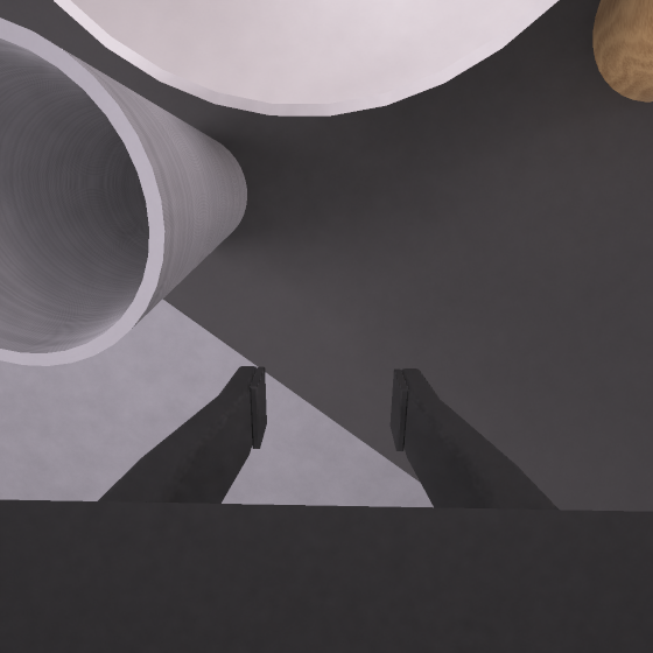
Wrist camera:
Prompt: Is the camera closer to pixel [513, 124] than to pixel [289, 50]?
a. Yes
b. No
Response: b

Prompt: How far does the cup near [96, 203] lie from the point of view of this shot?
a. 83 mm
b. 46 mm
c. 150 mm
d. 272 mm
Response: c

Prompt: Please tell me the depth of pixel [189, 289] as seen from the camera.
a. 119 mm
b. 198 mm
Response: b

